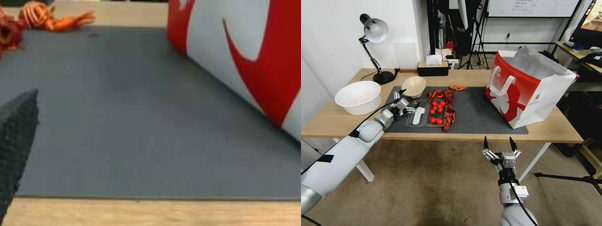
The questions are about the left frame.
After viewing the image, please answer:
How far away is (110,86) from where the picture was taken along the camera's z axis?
349mm

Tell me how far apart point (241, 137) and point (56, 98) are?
0.173 metres

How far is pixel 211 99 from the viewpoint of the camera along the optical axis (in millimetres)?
327

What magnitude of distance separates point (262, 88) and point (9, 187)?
0.234 meters

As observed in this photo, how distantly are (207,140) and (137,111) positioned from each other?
2.73 inches

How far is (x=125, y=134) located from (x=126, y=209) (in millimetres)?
76

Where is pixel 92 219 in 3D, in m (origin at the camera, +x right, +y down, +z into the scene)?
(-0.033, 0.044, 0.191)

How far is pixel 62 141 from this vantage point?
25.9 centimetres

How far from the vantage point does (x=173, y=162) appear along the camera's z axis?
0.780 feet

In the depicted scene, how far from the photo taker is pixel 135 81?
1.186ft

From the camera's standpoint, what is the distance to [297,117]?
254mm

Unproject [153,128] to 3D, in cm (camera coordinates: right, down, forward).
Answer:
(0.2, 0.9, 27.7)

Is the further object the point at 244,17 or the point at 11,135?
the point at 244,17

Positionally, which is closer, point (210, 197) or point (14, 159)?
point (14, 159)

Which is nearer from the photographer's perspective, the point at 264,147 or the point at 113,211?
the point at 113,211

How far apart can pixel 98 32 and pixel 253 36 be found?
29.6 centimetres

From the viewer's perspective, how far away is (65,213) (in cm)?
19.4

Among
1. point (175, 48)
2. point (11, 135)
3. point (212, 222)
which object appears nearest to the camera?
point (11, 135)

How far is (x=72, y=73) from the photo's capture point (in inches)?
14.88

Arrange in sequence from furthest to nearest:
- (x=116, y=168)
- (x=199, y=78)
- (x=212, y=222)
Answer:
(x=199, y=78), (x=116, y=168), (x=212, y=222)

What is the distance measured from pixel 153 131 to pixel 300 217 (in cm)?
11.9

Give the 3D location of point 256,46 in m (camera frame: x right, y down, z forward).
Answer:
(0.092, -0.044, 0.290)

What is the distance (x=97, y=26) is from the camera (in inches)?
22.19
